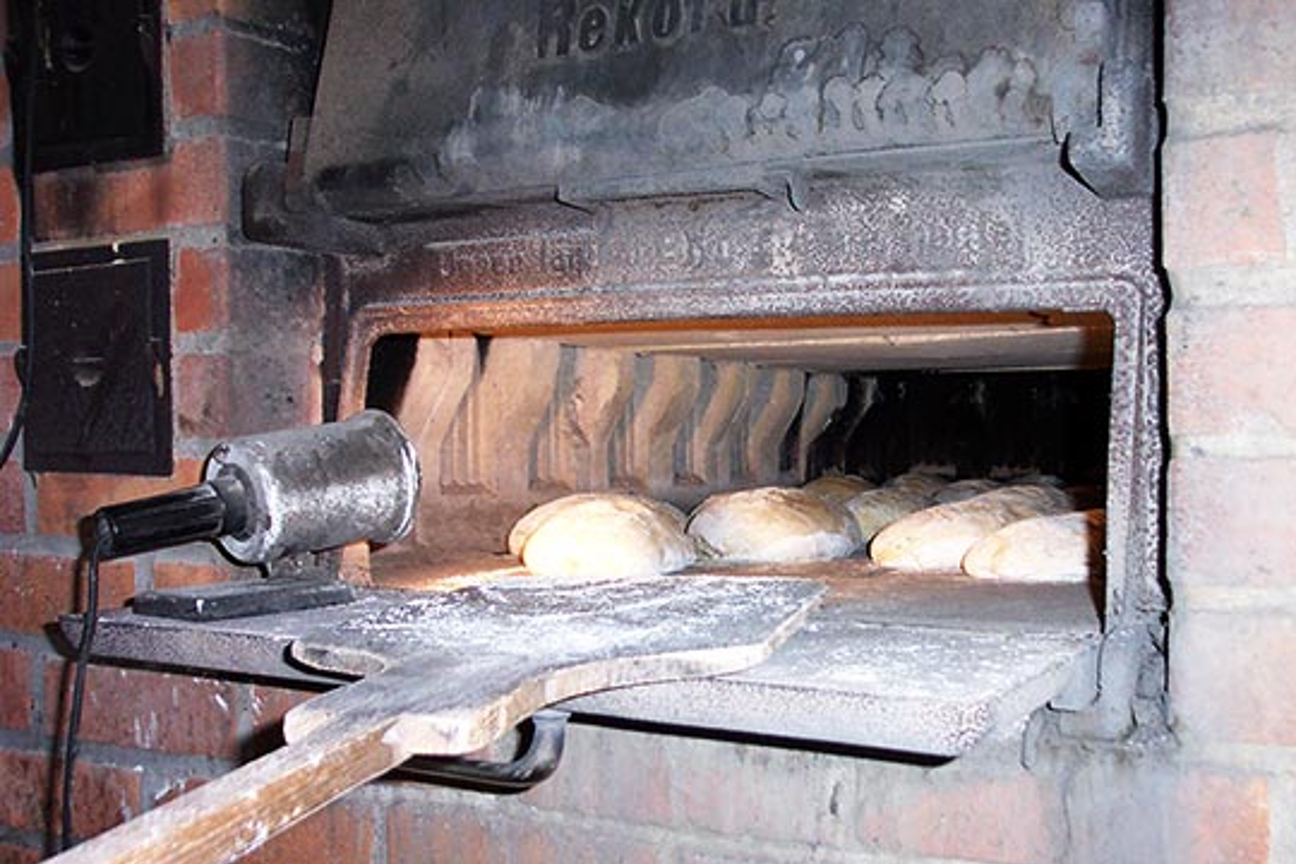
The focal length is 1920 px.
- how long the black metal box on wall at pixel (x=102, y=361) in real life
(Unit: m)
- 0.19 m
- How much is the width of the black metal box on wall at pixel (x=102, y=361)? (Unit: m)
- 0.11 m
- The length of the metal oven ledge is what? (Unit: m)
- 0.65 m
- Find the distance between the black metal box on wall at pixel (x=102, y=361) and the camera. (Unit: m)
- 1.62 m
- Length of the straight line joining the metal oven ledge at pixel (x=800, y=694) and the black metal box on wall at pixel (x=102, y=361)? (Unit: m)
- 0.78 m
